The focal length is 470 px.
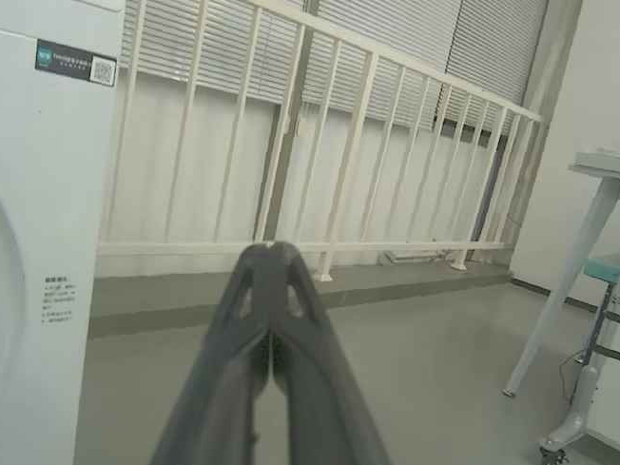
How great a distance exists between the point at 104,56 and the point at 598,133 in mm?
2764

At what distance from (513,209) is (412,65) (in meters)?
1.34

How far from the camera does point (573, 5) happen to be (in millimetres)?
2484

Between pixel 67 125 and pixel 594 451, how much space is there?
149.7cm

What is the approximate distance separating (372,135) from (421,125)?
1.026 feet

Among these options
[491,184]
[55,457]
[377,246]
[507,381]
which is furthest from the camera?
[491,184]

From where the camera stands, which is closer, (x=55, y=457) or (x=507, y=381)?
(x=55, y=457)

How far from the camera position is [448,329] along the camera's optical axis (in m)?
1.91

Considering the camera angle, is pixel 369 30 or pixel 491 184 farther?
pixel 491 184

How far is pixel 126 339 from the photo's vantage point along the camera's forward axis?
1.36 metres

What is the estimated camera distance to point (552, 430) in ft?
4.52

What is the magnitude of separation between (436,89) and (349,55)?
549 millimetres

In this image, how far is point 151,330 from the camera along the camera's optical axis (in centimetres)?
146.1

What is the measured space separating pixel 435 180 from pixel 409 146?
0.33m

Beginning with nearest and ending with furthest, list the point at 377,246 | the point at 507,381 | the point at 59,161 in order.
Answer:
the point at 59,161 → the point at 507,381 → the point at 377,246

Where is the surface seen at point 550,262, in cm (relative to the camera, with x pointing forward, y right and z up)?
(272.2, 133.4, -16.6)

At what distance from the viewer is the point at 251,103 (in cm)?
154.9

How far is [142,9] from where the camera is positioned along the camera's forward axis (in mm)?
1167

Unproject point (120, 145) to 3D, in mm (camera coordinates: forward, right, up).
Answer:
(1255, -536, 241)

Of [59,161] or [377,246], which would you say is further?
[377,246]

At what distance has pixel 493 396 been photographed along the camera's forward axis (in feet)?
4.89

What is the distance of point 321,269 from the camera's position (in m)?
1.91

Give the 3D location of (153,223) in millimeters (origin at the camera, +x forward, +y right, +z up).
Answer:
(1464, -502, 23)
